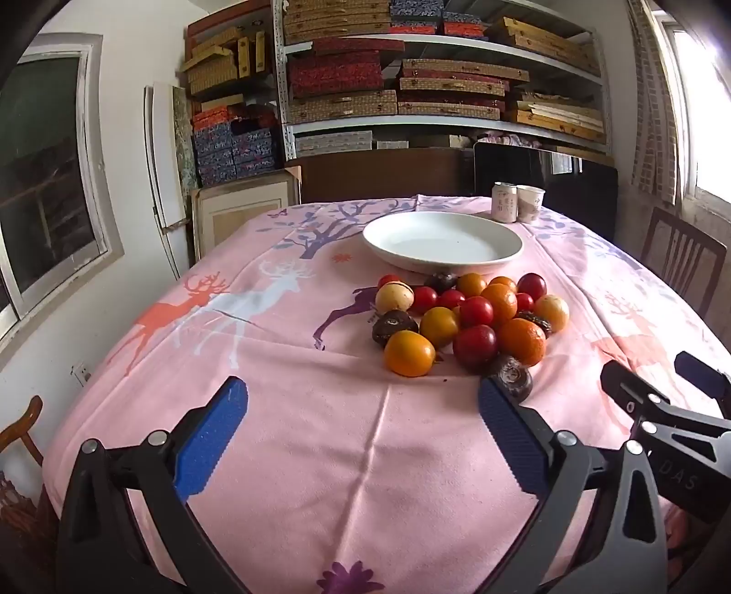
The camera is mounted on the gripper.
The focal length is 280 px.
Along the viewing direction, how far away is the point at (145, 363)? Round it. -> Roughly 0.23 m.
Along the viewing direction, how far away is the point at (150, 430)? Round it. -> Roughly 0.16 m.
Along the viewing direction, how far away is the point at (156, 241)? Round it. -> Roughly 1.14 m.
